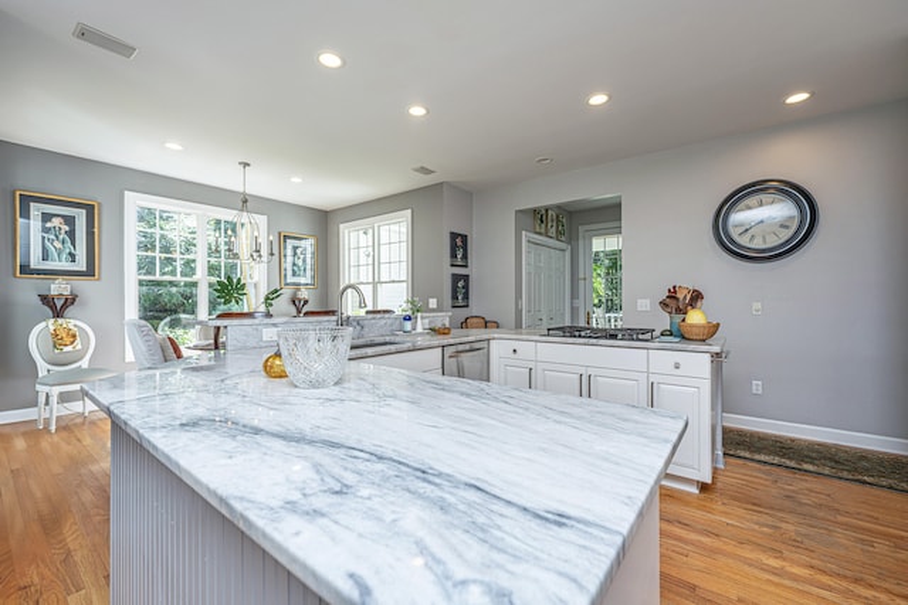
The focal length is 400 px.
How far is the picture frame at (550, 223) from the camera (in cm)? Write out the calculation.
Edge pixels: (551, 208), (551, 238)
Real size ≈ 40.6 cm
Apparent size = 238 - 208 = 30 px
Distance = focal length · real size / apparent size = 400 · 40.6 / 30 = 541.3 cm
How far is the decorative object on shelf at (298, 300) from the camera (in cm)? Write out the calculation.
Edge pixels: (299, 287), (299, 316)
Real size ≈ 27.8 cm
Apparent size = 316 - 287 = 29 px
Distance = focal length · real size / apparent size = 400 · 27.8 / 29 = 383.4 cm
